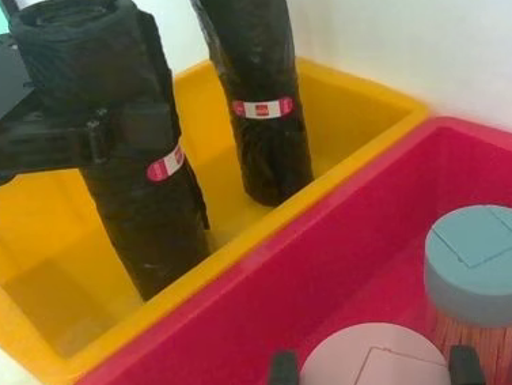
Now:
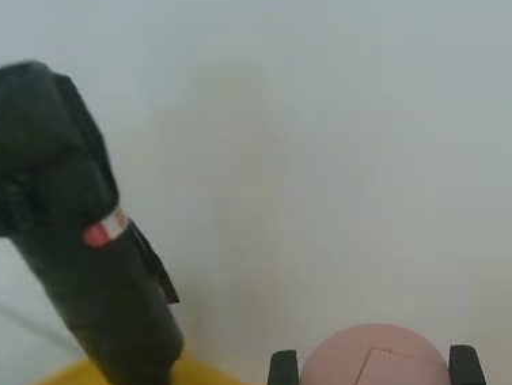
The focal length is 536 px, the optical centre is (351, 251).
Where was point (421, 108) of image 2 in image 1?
out of view
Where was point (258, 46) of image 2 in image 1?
out of view
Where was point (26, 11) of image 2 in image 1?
out of view
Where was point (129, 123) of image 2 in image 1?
out of view
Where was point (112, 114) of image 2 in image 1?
out of view
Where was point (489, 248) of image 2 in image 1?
out of view
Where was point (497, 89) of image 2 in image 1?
out of view
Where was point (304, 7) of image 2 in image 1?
out of view
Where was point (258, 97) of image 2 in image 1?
out of view
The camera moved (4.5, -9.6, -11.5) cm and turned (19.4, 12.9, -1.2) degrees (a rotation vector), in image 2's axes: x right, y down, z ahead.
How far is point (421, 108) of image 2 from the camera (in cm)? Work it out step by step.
In image 1: out of view, so can't triangulate
Estimated depth ≈ 28.8 cm
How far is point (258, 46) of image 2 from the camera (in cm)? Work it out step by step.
In image 1: out of view, so can't triangulate
Estimated depth ≈ 33.6 cm
